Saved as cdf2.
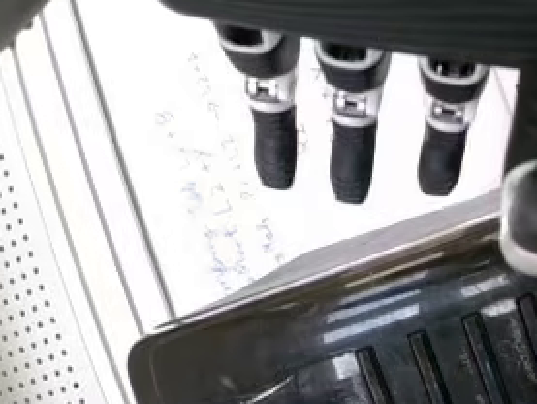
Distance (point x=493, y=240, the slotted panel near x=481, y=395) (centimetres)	4.8
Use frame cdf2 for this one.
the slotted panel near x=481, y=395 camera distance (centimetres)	20.9
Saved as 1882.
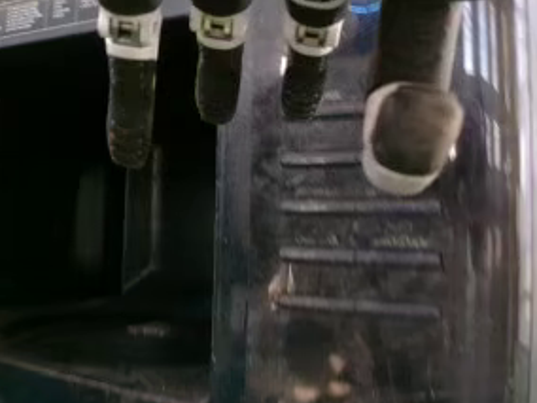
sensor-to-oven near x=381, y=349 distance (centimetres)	24.7
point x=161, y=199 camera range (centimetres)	70.5
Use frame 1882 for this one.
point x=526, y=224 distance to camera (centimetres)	23.5
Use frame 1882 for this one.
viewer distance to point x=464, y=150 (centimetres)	23.3
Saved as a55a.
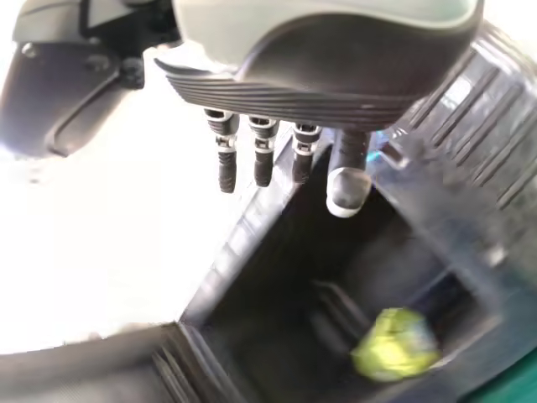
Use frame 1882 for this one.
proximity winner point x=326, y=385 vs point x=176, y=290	point x=326, y=385
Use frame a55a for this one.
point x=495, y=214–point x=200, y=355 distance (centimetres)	36.2
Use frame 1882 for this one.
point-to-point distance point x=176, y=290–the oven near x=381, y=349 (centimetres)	46.4
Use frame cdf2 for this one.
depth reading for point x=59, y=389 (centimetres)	85.4
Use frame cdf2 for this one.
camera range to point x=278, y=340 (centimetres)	23.0
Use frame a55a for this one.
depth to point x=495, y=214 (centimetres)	16.2
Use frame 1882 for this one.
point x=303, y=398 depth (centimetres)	26.2
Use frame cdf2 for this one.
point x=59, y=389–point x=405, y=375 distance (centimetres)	72.4
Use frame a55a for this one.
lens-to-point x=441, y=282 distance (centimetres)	42.8
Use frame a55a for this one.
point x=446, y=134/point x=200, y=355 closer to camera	point x=446, y=134
